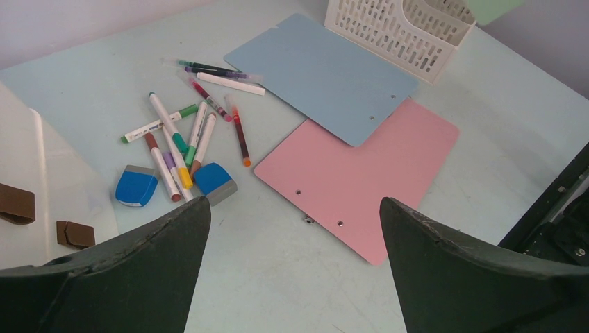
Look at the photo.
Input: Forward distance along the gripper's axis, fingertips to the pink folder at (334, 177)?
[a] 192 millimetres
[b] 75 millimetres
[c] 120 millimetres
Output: a
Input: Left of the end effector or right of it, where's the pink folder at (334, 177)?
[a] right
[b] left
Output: a
